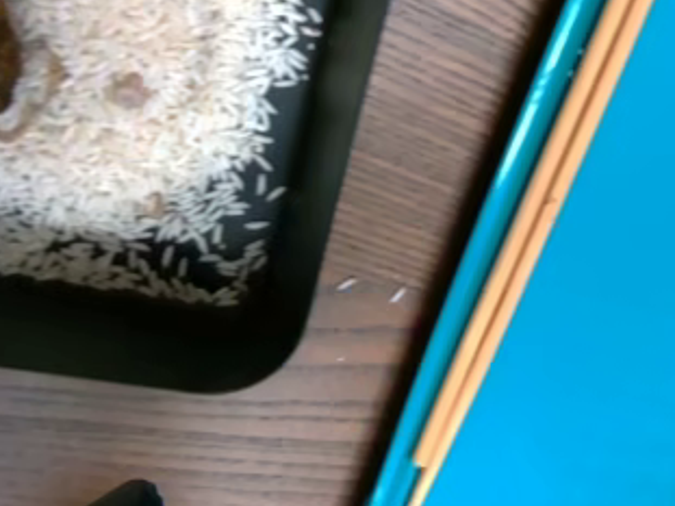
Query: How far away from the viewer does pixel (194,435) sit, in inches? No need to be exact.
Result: Looks like 10 in.
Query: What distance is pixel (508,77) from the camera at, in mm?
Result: Roughly 223 mm from the viewpoint.
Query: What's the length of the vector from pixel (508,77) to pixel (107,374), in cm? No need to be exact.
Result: 15 cm
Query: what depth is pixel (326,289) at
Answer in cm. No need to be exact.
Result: Somewhere near 24 cm.
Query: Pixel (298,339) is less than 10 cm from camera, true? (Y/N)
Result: N
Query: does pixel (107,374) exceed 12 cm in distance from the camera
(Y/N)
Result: Y
